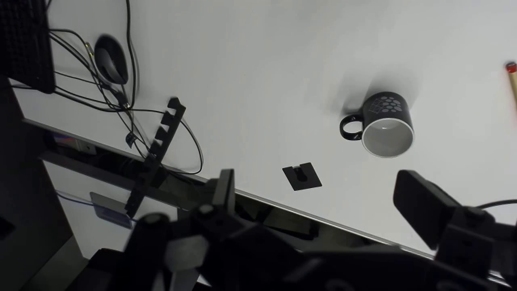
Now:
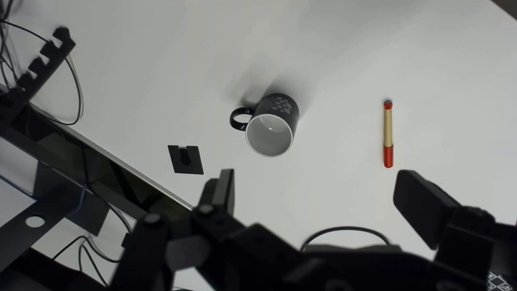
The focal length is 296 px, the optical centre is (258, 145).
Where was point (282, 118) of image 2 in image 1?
[397, 118]
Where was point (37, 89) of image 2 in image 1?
[164, 152]
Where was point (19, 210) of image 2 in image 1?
hidden
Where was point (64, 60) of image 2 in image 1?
[180, 123]
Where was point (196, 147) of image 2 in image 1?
[309, 163]
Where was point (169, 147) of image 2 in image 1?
[284, 169]
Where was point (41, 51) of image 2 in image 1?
[161, 122]
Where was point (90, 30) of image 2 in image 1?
[195, 93]
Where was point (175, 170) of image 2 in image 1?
[294, 188]
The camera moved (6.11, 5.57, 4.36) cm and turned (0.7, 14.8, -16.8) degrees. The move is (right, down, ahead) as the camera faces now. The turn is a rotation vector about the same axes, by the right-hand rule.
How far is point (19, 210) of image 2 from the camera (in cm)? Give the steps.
Same point in image 1: hidden, so can't triangulate
Depth by eye ≈ 98.7 cm
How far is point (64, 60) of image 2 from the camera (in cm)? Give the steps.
Same point in image 1: (180, 123)
Lens distortion: small
Corrected for the turn = (180, 123) rotated by (-0.7, -14.8, 16.8) degrees = (102, 89)
Shift in x = 102 − 64 = 38 px
Pixels from centre = 102 − 258 = -156 px
Depth = (focal length × move right − pixels from centre × move ahead) ÷ shift = (296 × 6.11 − (-156) × 4.36) ÷ 38 = (1808.56 − (-680.16)) ÷ 38 = 2488.72 ÷ 38 = 65.5 cm
